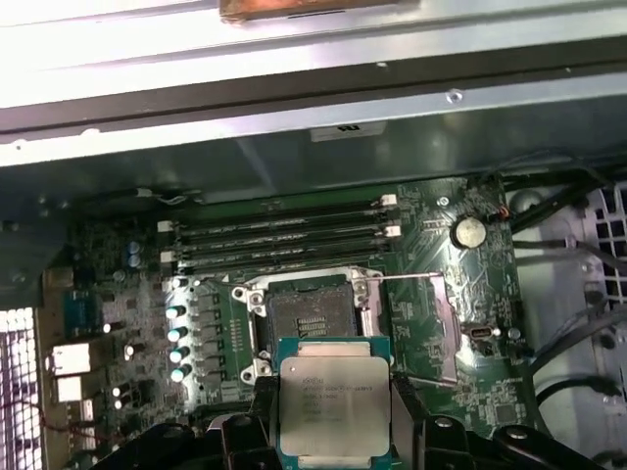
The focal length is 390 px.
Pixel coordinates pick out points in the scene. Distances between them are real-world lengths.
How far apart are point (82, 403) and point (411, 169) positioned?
0.26 meters

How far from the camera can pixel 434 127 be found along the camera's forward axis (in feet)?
0.53

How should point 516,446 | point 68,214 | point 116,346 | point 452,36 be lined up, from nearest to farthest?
point 516,446, point 68,214, point 116,346, point 452,36

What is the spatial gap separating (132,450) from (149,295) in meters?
0.18

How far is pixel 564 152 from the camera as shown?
229 mm

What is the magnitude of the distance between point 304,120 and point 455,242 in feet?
0.59

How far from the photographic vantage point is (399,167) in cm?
23.5

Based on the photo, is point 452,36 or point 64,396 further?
point 452,36

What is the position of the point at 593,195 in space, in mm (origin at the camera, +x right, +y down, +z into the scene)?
(197, -31, 269)

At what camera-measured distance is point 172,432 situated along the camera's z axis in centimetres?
10.5

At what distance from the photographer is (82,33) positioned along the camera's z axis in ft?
0.97

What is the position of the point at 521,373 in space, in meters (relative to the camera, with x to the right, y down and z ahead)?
(0.141, 0.091, 0.259)

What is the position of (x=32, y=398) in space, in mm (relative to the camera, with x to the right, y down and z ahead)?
(-165, 94, 228)

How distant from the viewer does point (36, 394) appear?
226 millimetres

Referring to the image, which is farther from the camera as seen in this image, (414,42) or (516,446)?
(414,42)

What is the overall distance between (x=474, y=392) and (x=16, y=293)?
0.29 meters

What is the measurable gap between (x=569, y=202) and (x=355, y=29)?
0.20m

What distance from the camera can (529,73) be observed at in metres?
0.12

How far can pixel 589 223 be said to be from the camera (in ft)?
0.91

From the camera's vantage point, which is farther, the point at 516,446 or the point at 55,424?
the point at 55,424

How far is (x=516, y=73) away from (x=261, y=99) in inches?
3.14

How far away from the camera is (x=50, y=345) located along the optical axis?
238 millimetres

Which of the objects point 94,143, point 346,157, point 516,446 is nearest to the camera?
point 516,446
